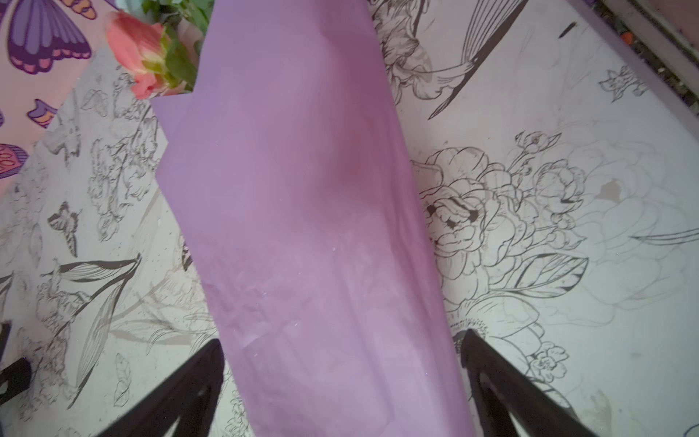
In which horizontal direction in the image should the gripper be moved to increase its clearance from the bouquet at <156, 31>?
right
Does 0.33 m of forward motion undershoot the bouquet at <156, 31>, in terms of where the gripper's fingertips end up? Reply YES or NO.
NO
